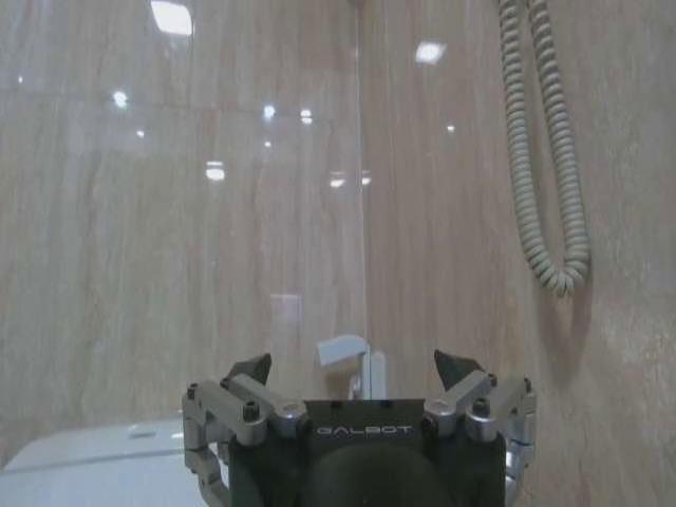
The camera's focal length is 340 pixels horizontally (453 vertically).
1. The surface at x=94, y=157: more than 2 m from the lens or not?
no
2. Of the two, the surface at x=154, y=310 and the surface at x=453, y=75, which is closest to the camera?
the surface at x=453, y=75
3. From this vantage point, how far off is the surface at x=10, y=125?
0.825 m
